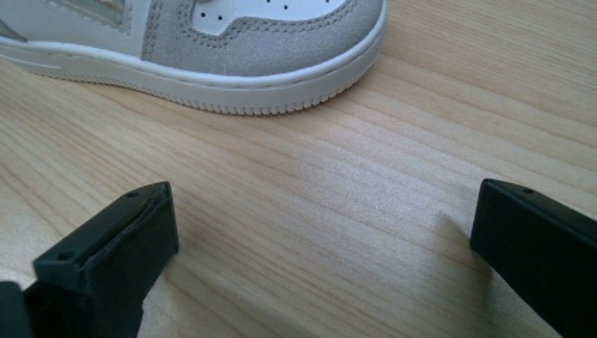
Prompt: I want to know how far the spot at (193, 233) is from the camera. Measure in cm.
Response: 10 cm

Prompt: I want to know how far the spot at (187, 55) is from the camera. Measure in cm.
Response: 10 cm

Prompt: I want to know how far the spot at (266, 37) is from the camera. Measure in cm.
Response: 10 cm

